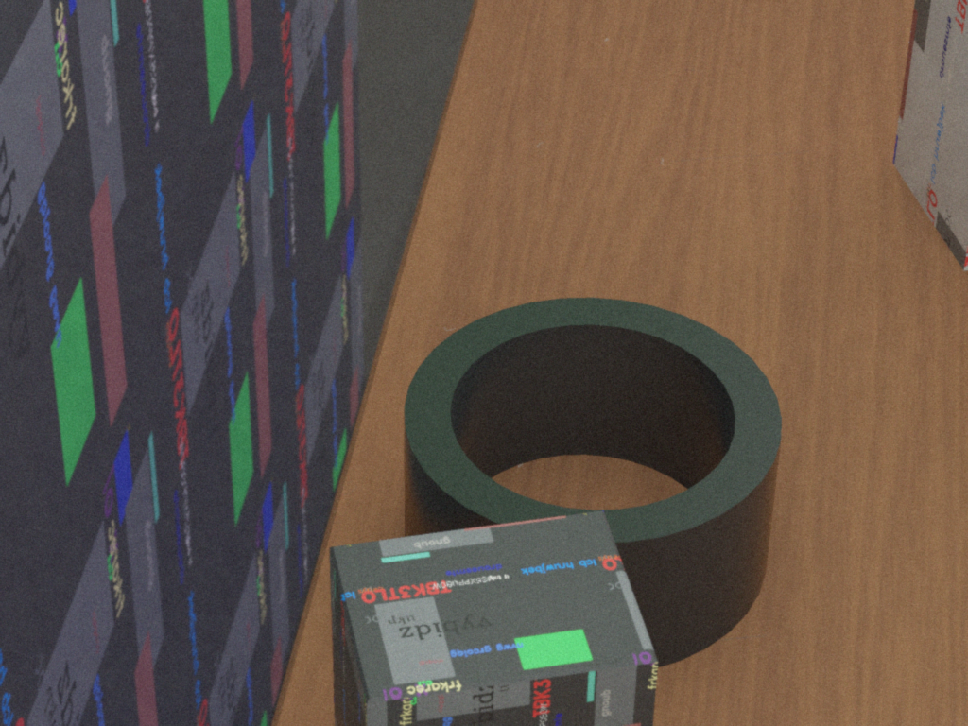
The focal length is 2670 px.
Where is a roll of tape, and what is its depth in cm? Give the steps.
Pixel: (615, 409)
Endpoints: (423, 362), (769, 541)
Apparent size = √((769 − 423)² + (541 − 362)²) = 390 px
Actual size ≈ 10.5 cm
Distance = focal length × actual size ÷ apparent size = 2670 × 10.5 ÷ 390 = 71.9 cm
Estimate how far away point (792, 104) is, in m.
0.912
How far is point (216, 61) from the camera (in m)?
1.533
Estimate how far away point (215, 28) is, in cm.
152.1
